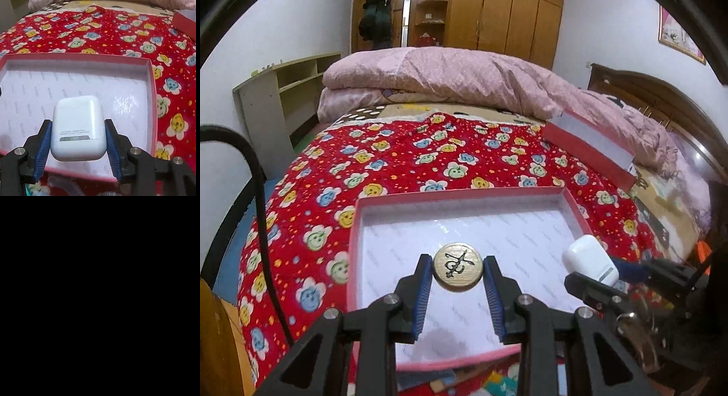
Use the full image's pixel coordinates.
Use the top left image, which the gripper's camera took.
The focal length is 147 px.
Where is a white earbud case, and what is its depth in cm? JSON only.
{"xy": [77, 127], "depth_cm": 10.4}
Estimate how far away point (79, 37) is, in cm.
33.4
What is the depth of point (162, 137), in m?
0.171
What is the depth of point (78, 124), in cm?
10.5
